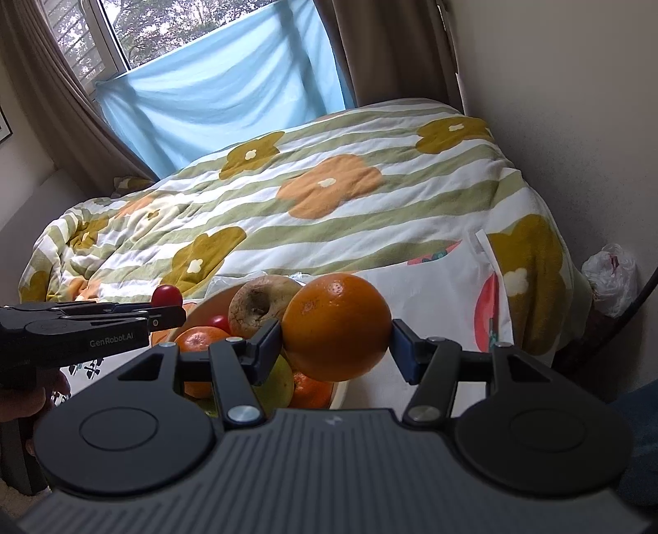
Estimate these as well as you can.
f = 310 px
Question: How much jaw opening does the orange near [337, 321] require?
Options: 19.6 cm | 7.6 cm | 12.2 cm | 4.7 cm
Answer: 4.7 cm

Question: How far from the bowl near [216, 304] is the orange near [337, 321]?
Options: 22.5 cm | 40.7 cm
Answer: 22.5 cm

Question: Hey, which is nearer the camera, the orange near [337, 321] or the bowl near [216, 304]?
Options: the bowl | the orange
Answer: the orange

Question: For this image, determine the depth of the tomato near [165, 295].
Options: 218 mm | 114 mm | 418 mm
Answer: 218 mm

